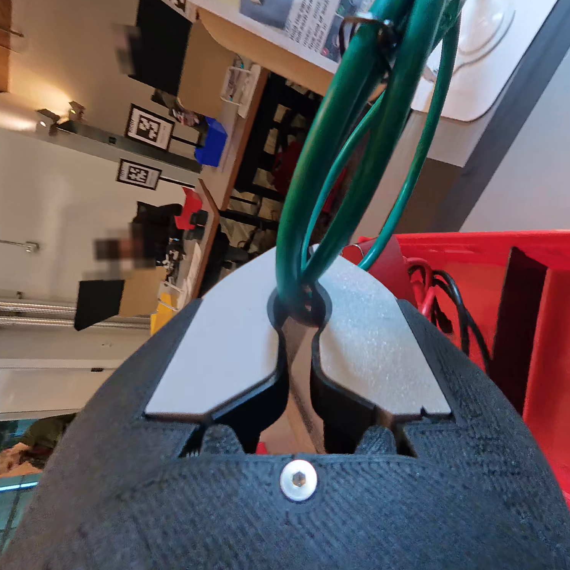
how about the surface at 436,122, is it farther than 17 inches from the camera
nope
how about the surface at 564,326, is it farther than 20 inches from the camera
nope
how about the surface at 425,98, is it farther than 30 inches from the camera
nope
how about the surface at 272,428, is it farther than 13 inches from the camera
yep
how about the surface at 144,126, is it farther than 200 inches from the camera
nope
